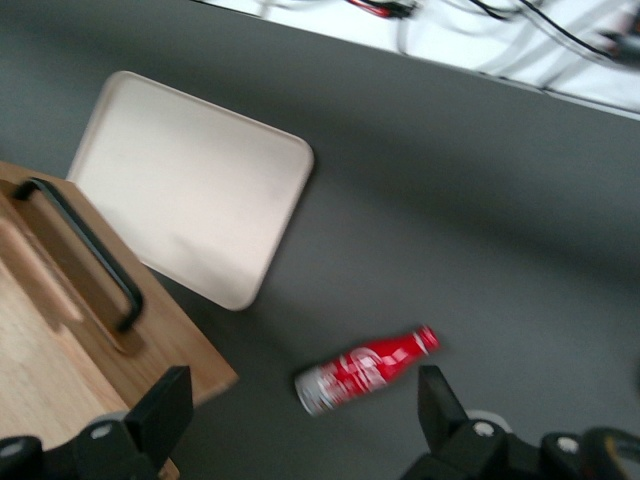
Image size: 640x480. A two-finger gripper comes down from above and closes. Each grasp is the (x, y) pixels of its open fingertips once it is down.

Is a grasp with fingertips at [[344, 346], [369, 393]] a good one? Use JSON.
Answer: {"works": true}

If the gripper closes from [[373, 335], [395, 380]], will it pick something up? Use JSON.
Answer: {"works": true}

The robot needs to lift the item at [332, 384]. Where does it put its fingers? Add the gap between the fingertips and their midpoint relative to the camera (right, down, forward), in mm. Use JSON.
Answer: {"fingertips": [[356, 340], [379, 389]], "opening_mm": 70, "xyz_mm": [58, 165, 513]}

